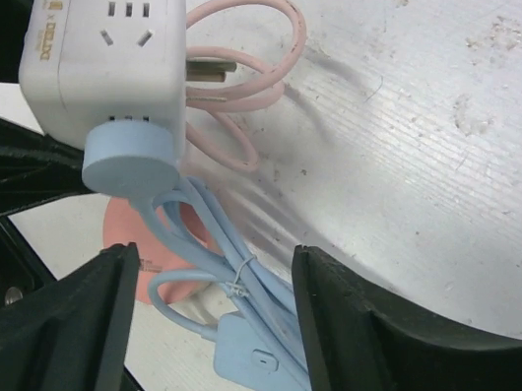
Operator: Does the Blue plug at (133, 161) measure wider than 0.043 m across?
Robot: no
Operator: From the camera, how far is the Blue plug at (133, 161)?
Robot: approx. 15.2 cm
